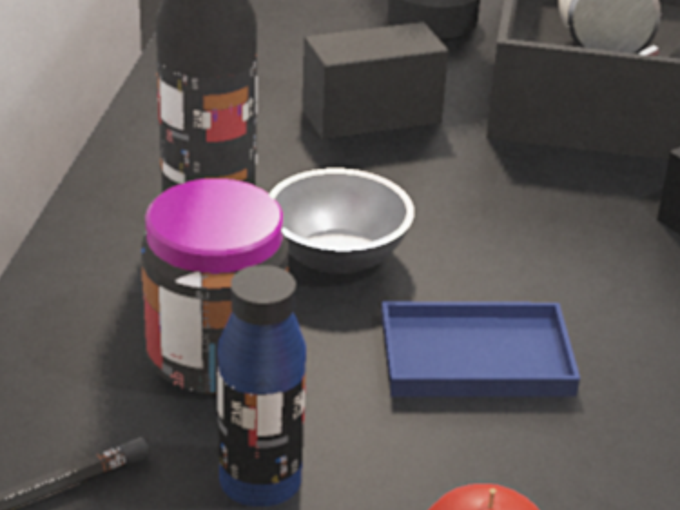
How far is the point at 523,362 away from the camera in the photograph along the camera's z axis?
0.84 metres

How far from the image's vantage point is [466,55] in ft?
3.81

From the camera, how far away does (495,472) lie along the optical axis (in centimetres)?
76.8

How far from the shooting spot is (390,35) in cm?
105.3

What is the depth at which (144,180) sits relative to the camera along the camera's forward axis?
38.99 inches

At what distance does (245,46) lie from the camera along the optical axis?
2.856 feet
